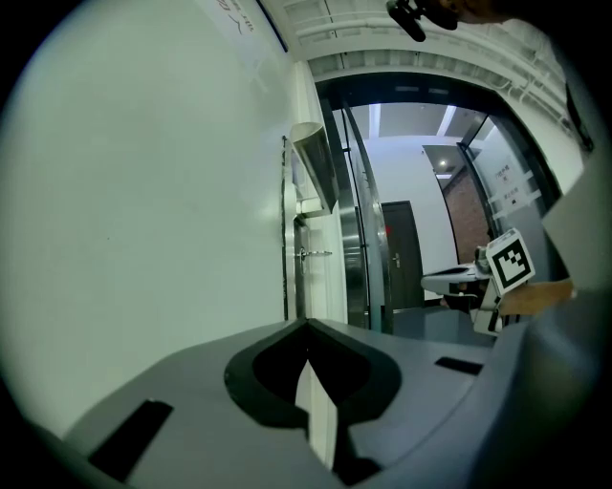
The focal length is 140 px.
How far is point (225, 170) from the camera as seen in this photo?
97 millimetres

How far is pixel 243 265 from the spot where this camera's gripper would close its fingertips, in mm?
67

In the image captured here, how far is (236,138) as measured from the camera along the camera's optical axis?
107mm

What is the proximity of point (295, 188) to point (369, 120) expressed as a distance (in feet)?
14.313

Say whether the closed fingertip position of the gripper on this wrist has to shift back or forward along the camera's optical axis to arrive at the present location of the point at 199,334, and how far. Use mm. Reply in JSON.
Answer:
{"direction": "back", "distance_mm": 46}

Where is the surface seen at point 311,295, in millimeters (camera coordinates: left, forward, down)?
(-12, 222, 80)

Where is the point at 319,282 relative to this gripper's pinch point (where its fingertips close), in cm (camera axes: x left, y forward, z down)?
(-1.9, 12.3, 0.8)

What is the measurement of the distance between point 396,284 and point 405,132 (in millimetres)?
3946

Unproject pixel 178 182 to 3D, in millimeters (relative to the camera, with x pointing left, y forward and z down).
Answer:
(71, 62, -35)

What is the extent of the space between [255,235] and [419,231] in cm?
355.0

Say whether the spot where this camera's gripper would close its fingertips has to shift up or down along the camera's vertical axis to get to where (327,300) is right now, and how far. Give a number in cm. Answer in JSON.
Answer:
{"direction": "down", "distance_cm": 4.1}

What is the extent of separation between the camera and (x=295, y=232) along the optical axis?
0.613 ft

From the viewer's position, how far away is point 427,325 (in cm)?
198.1

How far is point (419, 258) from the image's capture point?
2522mm

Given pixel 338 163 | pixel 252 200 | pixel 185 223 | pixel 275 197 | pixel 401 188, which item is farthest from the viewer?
pixel 401 188

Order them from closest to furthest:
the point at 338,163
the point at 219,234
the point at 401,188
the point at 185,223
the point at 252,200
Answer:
1. the point at 185,223
2. the point at 219,234
3. the point at 252,200
4. the point at 338,163
5. the point at 401,188

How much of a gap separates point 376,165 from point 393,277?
2.745 meters

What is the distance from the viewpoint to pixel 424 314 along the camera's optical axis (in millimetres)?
2096

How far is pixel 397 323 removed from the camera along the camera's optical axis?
2163 mm

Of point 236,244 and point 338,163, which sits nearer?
point 236,244

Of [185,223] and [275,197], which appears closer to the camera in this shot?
[185,223]

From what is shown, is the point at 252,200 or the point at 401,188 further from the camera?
the point at 401,188

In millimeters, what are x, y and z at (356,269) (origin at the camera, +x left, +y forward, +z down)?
(-183, 483, 86)

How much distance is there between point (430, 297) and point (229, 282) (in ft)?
11.774

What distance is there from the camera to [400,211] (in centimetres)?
282.8

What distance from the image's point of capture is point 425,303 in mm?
2308

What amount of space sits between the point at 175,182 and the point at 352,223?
52.5 cm
